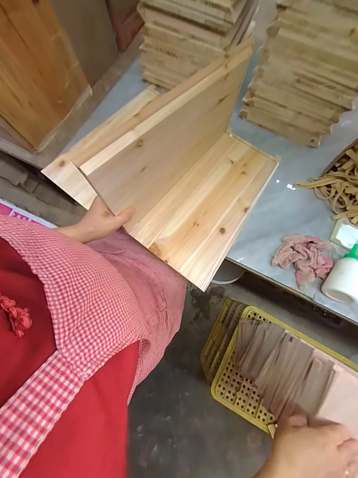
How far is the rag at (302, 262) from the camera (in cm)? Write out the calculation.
Edges: (271, 262), (333, 262)
True size ≈ 15.4 cm
Size in pixels = 333 − 271 = 62 px
Focal length ≈ 170 px
Distance from the camera = focal length × true size / size in pixels = 170 × 15.4 / 62 = 42.2 cm
